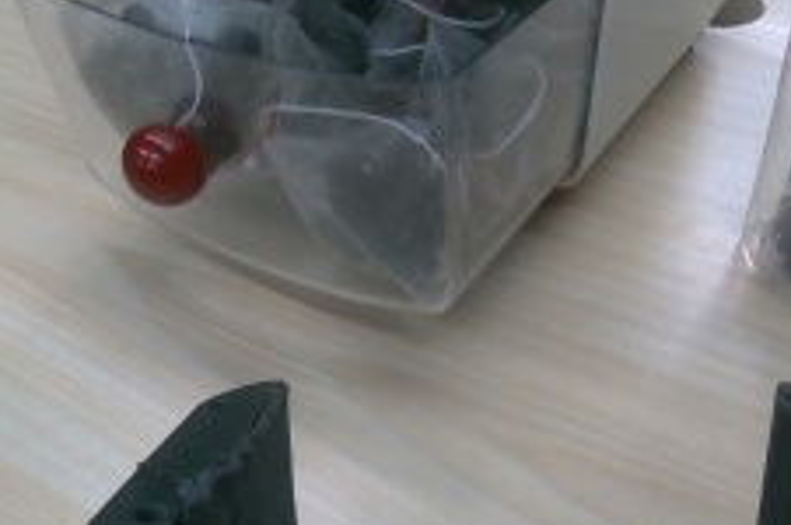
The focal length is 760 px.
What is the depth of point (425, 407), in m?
0.19
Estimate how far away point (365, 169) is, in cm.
15.3
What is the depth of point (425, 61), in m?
0.19
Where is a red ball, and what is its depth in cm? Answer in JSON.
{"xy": [166, 169], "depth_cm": 15.8}
